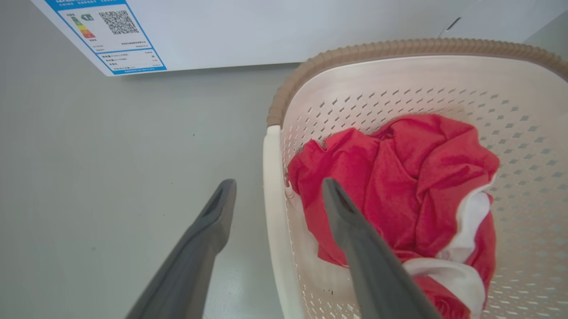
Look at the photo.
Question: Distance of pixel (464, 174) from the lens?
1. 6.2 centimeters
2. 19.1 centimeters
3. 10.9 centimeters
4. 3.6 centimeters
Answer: 2

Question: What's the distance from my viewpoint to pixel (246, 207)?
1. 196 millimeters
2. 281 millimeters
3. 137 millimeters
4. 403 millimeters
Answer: 2

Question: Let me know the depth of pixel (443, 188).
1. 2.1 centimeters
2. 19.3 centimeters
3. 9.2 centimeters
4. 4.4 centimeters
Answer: 2

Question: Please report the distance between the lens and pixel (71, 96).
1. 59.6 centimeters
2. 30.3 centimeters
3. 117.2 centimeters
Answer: 2

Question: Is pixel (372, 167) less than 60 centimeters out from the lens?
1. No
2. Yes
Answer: 2

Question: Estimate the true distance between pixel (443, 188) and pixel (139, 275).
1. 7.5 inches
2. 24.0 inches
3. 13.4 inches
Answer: 3

